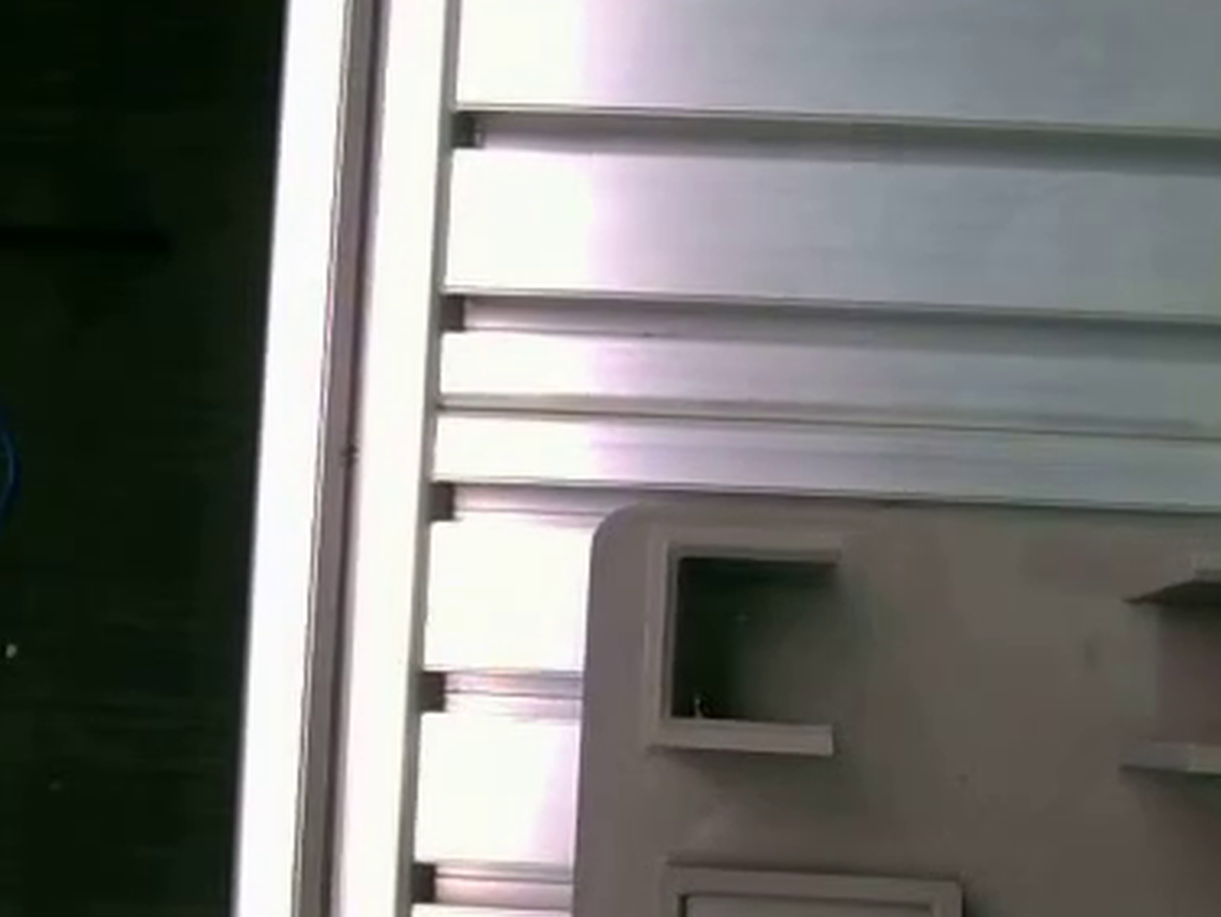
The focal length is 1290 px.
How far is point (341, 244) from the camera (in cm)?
27.3
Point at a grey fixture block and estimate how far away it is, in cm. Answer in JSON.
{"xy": [908, 915], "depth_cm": 24.6}
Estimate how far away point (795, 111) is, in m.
0.271
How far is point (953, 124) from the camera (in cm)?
27.0
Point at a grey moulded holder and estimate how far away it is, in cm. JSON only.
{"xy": [743, 604], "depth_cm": 26.0}
